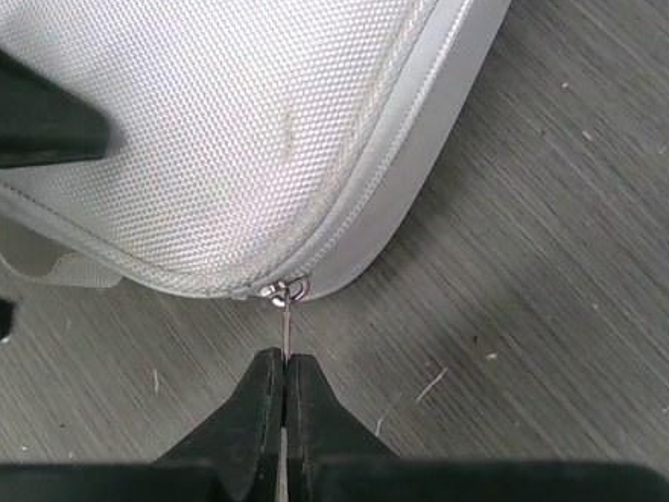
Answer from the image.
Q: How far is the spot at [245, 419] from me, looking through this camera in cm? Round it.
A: ~10 centimetres
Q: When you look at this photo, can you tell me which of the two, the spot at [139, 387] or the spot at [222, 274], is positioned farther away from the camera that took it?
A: the spot at [139, 387]
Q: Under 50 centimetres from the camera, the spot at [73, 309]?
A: yep
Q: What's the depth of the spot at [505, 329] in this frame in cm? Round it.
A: ~23 centimetres
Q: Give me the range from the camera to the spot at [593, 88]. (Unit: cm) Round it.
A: ~24 centimetres
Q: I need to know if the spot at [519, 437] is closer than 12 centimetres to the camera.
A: nope
